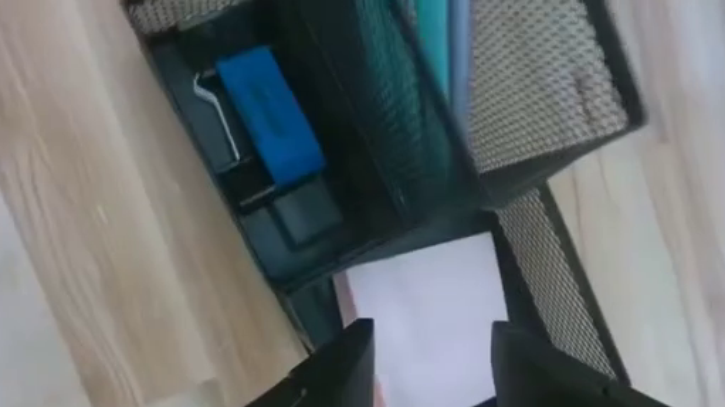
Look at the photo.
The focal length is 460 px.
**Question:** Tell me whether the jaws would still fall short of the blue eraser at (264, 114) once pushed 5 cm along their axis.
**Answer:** yep

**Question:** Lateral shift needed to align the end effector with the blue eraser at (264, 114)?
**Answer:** left 0.057 m

